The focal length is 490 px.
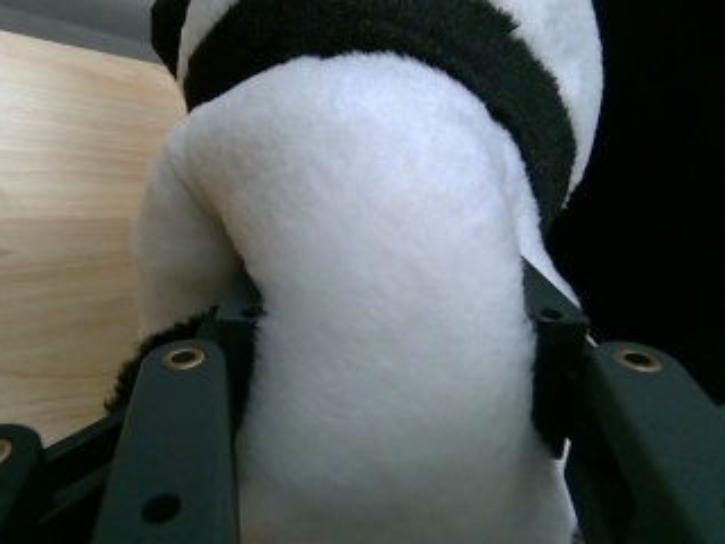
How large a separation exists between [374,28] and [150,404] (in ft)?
0.25

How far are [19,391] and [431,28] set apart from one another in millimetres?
195

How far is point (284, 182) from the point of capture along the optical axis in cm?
7.9

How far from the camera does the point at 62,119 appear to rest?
288mm

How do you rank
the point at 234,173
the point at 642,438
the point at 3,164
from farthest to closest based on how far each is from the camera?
the point at 3,164
the point at 234,173
the point at 642,438

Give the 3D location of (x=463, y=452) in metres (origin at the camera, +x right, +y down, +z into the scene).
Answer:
(0.015, 0.027, 0.074)

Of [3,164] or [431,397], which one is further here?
[3,164]

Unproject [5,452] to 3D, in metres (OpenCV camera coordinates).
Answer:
(-0.043, 0.022, 0.055)

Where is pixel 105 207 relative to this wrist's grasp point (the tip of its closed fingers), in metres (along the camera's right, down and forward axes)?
(-0.145, -0.043, 0.150)

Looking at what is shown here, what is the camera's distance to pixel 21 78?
0.29 m

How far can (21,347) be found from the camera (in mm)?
192

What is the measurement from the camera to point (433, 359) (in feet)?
0.24

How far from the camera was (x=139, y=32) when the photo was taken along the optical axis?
1.67m

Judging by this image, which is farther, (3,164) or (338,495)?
(3,164)

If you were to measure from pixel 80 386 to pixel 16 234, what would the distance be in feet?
0.28

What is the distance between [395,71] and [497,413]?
5.9 cm

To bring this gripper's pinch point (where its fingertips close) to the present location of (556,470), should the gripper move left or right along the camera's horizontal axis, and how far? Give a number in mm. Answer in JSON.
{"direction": "right", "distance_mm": 29}

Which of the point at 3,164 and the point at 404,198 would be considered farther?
the point at 3,164

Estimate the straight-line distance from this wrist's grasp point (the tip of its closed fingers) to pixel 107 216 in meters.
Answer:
0.21

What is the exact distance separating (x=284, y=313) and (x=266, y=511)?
3.0cm

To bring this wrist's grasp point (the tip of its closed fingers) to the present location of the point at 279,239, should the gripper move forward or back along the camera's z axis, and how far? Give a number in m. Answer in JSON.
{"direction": "back", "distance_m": 0.035}

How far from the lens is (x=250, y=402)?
0.256 ft

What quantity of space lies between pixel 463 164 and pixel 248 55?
0.171 feet

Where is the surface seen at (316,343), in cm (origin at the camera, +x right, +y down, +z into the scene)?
(-0.7, 1.1, 7.5)

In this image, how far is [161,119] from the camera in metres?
0.34

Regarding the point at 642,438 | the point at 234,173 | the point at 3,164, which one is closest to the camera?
the point at 642,438

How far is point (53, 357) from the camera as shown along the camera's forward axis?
0.20 metres
